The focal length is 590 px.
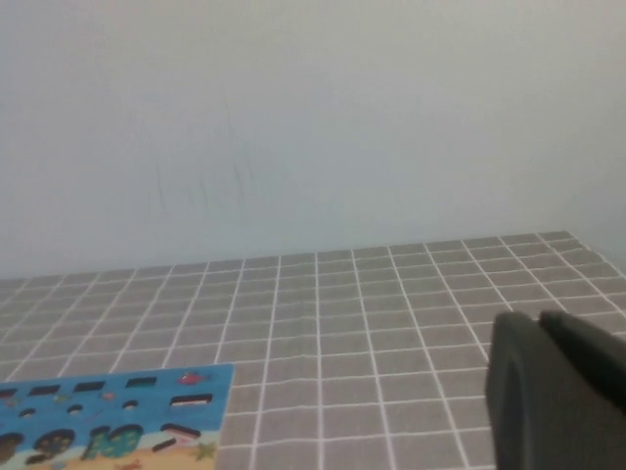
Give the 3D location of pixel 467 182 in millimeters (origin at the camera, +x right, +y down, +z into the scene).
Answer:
(203, -74, 745)

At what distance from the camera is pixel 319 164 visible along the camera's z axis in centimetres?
74.1

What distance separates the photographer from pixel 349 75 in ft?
2.288

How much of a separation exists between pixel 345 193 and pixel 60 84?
370 millimetres

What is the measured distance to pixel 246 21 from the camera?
2.219 feet

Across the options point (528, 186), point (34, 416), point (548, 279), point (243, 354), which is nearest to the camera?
point (34, 416)

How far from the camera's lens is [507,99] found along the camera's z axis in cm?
70.4

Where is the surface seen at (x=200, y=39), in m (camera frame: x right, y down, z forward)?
(-0.121, -0.233, 0.686)

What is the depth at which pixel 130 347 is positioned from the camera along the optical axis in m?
0.597

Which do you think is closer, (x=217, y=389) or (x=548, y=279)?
(x=217, y=389)

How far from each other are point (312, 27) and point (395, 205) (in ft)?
0.785

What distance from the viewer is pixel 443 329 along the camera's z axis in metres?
0.560

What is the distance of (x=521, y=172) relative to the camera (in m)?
0.738

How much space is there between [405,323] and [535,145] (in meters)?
0.306

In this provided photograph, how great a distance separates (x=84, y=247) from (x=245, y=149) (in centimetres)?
26.1

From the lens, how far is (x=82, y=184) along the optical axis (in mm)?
763

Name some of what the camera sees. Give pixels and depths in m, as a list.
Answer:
- back wall [313,126]: 0.722 m

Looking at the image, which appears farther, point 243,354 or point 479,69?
point 479,69
